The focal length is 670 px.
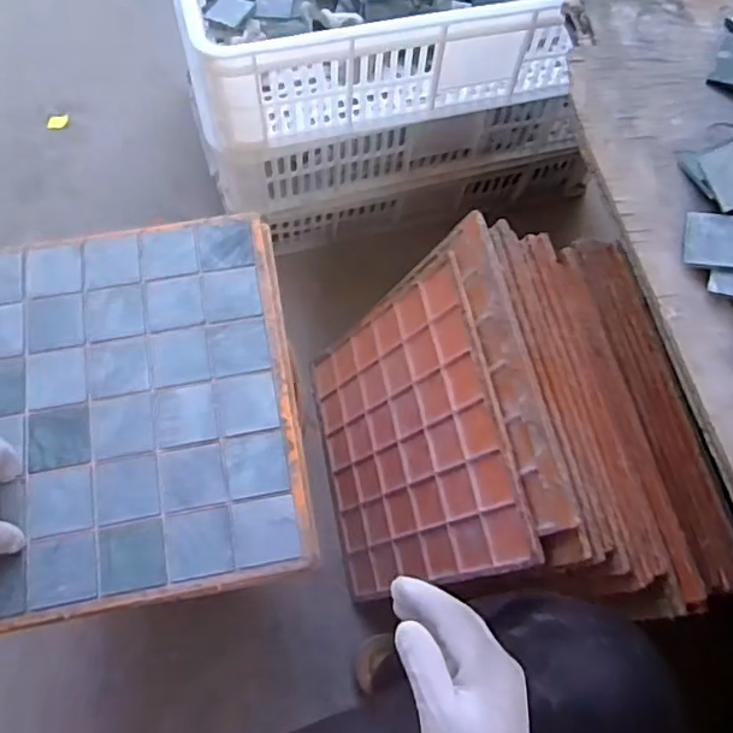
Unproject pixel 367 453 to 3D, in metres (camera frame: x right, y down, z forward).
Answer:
(0.000, 0.104, 0.837)

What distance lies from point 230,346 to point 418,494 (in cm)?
29.1

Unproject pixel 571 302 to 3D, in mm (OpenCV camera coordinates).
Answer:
(197, -64, 648)

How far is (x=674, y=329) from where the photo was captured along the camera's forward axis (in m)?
0.493

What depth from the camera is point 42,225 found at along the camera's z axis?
1033 mm

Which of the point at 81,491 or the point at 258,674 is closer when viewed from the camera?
the point at 81,491

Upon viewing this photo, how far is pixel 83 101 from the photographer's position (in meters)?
1.111

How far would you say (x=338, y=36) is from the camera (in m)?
0.637

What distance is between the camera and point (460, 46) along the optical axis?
2.216ft

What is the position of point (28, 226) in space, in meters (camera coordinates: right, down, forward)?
(-0.532, -0.221, 1.028)

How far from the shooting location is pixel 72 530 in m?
0.535

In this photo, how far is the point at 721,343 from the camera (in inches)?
19.32

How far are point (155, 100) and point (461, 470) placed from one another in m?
0.843

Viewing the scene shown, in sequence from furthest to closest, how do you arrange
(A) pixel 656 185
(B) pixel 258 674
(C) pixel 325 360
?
(C) pixel 325 360 → (B) pixel 258 674 → (A) pixel 656 185

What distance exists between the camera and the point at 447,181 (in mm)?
954

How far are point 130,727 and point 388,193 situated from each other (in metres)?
0.750

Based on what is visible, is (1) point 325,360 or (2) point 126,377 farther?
(1) point 325,360

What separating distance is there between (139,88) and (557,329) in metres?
0.873

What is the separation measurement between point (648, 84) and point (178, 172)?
30.62 inches

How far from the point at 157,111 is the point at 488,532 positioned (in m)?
0.888

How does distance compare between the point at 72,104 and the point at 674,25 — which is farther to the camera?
the point at 72,104

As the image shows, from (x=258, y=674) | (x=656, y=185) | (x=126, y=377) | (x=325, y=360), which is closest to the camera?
(x=656, y=185)

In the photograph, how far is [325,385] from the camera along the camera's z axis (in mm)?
939
